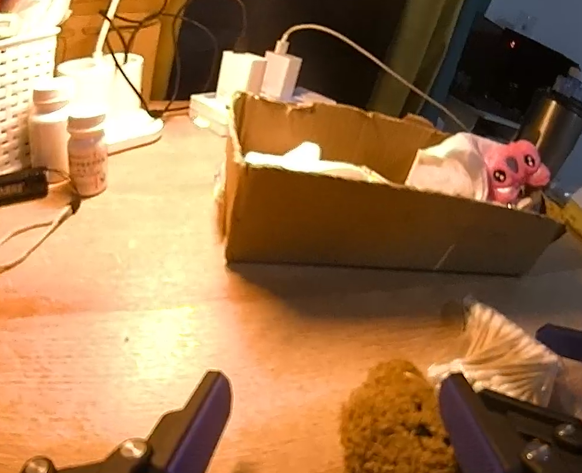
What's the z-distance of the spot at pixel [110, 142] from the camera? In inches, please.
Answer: 11.2 inches.
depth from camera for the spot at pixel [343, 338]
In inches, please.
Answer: 7.2 inches.
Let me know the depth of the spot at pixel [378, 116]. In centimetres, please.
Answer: 29.0 centimetres.
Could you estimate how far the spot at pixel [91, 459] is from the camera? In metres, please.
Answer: 0.104 metres.
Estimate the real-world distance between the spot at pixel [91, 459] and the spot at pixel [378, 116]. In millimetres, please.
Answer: 303 millimetres.
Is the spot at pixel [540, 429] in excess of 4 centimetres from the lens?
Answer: Yes.
